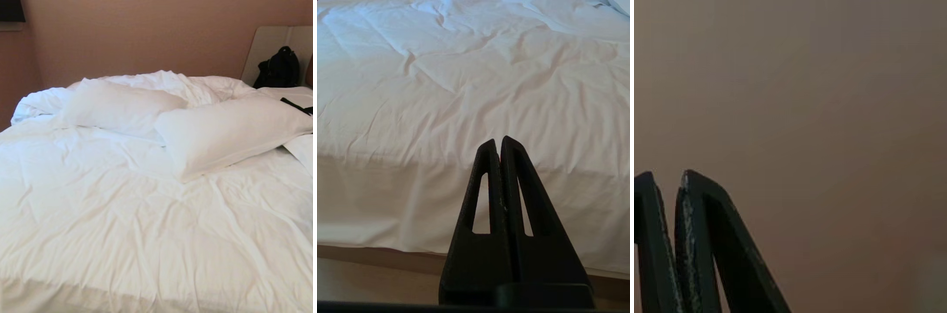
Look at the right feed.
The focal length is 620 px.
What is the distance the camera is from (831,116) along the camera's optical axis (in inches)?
104.02

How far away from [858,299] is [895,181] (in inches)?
19.55

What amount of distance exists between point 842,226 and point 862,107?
0.485 meters

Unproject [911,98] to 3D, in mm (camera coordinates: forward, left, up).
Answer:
(2631, -447, 218)

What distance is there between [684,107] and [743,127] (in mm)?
273

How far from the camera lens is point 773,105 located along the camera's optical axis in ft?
8.713

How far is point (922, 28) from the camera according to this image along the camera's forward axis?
8.691ft

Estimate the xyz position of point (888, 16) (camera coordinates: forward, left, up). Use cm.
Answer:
(265.8, -35.9, 54.4)

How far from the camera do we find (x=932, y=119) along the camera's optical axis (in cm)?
262.4

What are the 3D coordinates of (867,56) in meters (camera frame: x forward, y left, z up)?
(2.650, -0.283, 0.391)

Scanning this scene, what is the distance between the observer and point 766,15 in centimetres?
268.2

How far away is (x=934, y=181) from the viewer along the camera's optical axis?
2.610 m

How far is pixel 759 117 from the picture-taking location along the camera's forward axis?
2656 mm

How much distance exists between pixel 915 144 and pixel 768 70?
65.4 cm

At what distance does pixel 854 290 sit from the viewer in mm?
2592

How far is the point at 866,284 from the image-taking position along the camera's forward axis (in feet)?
8.506
